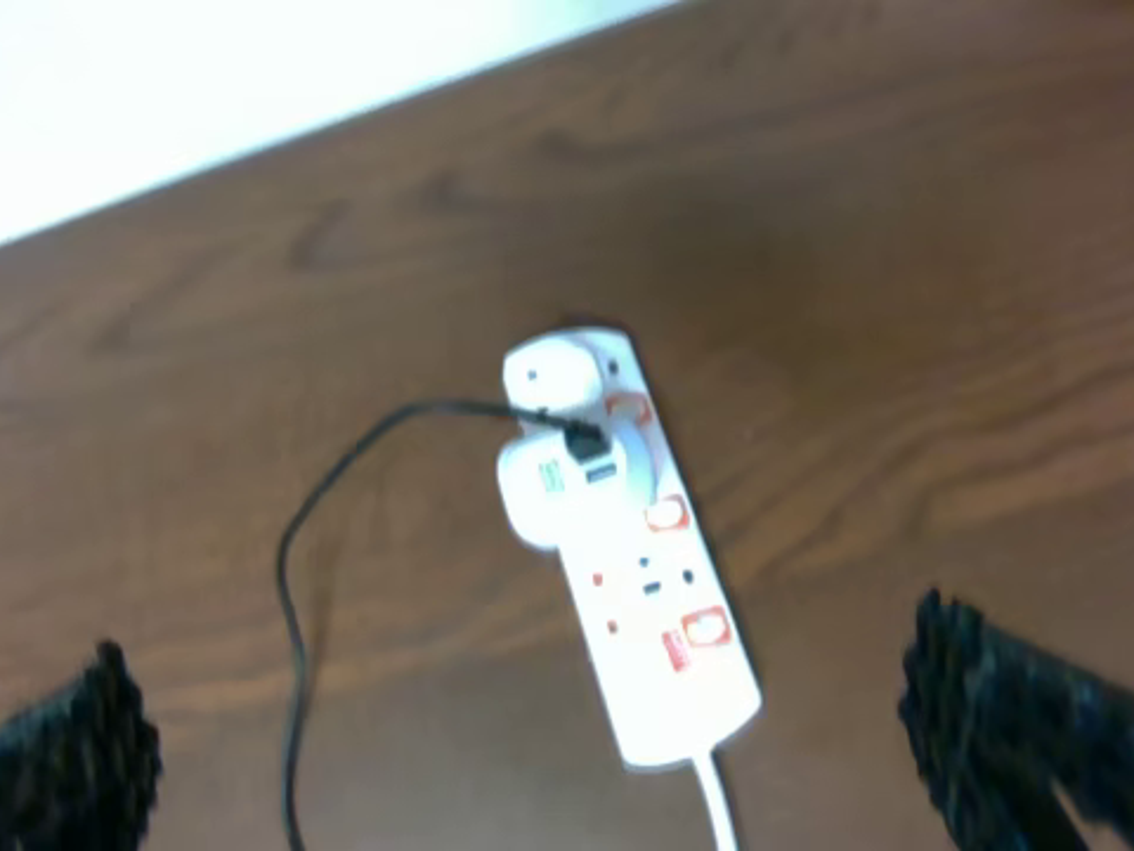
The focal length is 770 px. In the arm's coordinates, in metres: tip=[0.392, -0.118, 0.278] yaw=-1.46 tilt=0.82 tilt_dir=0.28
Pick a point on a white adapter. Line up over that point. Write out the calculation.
White adapter: pixel (594, 497)
Going straight down, the gripper lands at: (610, 721)
Error right in the picture ≈ -0.001 m
Error up in the picture ≈ 0.091 m
Picture right, in the arm's axes = (cos(yaw), sin(yaw)) = (cos(-1.46), sin(-1.46)) = (0.111, -0.994)
Picture up, in the arm's axes = (-sin(yaw), cos(yaw)) = (0.994, 0.111)
Move = error right × picture right + error up × picture up = -0.001 × (0.111, -0.994) + 0.091 × (0.994, 0.111) = (0.090, 0.011) m
Goal = tip + move = (0.392, -0.118) + (0.090, 0.011) = (0.482, -0.107) m
Length of the move = √(0.090² + 0.011²) = 0.091 m
Lined up before moving (within 0.02 m)? 0.091 ≥ 0.02, so no
